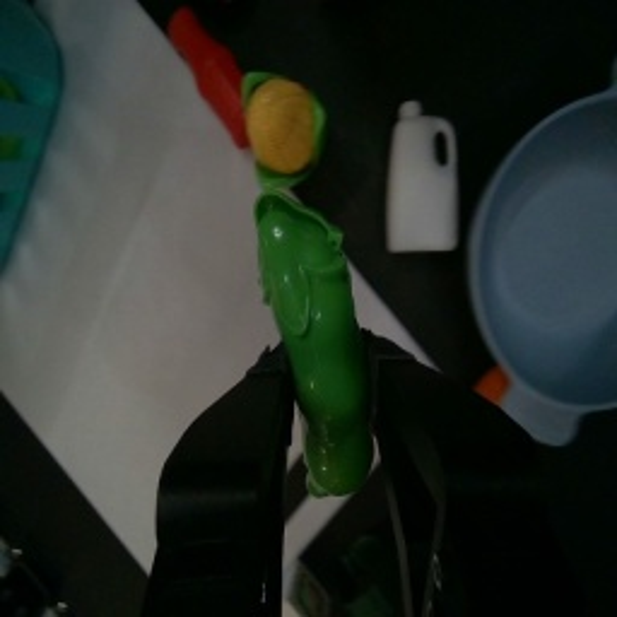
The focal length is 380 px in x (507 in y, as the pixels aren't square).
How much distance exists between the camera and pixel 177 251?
0.273 metres

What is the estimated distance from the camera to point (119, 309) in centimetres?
29.0

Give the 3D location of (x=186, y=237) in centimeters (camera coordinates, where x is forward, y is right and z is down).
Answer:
(26.9, -8.8, -3.7)

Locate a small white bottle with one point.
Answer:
[422,184]

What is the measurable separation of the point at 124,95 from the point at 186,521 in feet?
0.905

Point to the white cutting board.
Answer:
(136, 242)

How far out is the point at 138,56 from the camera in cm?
26.2

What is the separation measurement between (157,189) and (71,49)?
10.1cm

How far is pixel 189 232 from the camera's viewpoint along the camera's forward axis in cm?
26.9

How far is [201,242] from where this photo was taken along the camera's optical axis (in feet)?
0.876

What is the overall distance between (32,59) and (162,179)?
10.2 cm

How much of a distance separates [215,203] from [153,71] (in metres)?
0.082

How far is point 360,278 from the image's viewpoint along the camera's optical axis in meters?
0.253

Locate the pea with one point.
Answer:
[314,338]

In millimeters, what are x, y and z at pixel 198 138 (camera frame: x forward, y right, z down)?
(258, -76, -86)

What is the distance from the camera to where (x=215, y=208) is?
26.1cm

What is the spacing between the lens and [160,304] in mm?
281
